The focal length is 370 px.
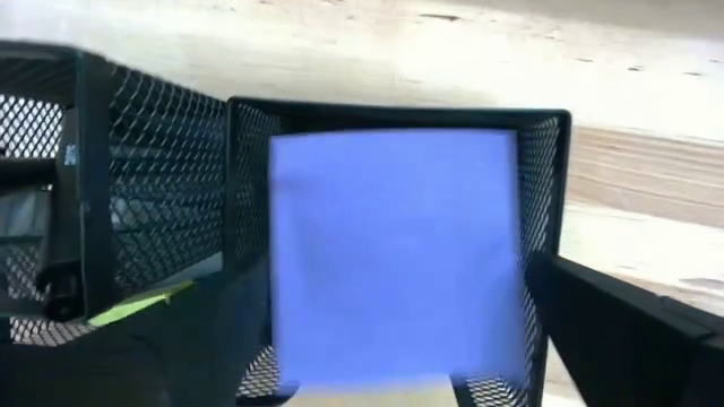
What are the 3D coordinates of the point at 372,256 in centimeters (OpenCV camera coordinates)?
(0.1, 1.6, 11.4)

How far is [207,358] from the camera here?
0.072m

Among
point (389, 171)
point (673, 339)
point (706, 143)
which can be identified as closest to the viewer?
point (673, 339)

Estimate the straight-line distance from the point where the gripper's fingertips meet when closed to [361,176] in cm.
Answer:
3.0

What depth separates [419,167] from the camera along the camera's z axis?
114 millimetres

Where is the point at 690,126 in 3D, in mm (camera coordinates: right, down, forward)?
(132, -33, 149)

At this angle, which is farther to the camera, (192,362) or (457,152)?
(457,152)

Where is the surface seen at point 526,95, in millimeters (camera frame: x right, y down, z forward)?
(66, -46, 154)

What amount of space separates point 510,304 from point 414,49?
10.9 centimetres

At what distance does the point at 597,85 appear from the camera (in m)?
0.151

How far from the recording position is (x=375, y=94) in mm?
161

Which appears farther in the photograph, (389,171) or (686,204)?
(686,204)

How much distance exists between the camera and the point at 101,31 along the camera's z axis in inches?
6.75

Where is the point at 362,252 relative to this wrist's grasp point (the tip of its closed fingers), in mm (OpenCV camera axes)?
(-12, -4, 5)

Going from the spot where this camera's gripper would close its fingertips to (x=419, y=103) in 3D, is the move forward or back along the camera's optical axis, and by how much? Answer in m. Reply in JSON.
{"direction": "forward", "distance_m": 0.050}

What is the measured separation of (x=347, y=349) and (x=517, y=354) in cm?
5.4

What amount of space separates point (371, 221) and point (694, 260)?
0.471ft

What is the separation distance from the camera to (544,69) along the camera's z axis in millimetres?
152

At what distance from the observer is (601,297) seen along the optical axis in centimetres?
7.7

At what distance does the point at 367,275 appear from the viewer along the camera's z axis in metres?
0.114

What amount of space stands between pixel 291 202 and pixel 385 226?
0.030 metres

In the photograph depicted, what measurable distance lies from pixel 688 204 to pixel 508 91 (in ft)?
0.291

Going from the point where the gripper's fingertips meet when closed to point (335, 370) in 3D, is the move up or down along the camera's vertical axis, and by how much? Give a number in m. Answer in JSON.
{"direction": "down", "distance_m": 0.033}

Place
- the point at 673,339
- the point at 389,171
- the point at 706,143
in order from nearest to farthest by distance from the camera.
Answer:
the point at 673,339
the point at 389,171
the point at 706,143

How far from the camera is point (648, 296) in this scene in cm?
7.5

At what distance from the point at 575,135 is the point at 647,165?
0.106ft

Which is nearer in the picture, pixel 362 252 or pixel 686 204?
pixel 362 252
